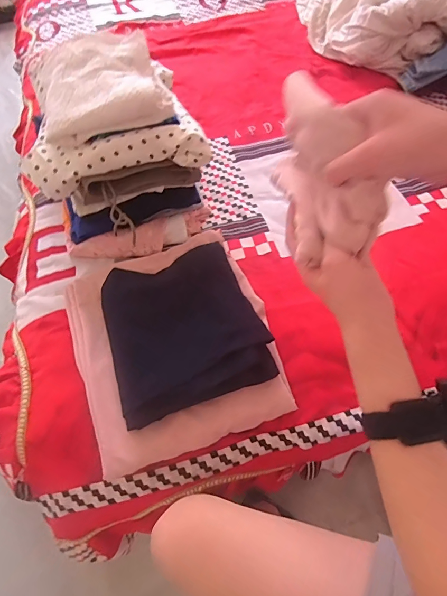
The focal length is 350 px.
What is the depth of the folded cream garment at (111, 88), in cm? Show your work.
Endpoints: (41, 112), (170, 76)
True span ≈ 23.4 cm
Span in the image = √((170 − 41)² + (112 − 76)²) = 134 px
Distance = focal length × true span ÷ span in the image = 350 × 23.4 ÷ 134 = 61.1 cm
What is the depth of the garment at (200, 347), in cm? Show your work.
Endpoints: (115, 380), (272, 336)
True span ≈ 25.4 cm
Span in the image = √((272 − 115)² + (380 − 336)²) = 163 px
Distance = focal length × true span ÷ span in the image = 350 × 25.4 ÷ 163 = 54.5 cm
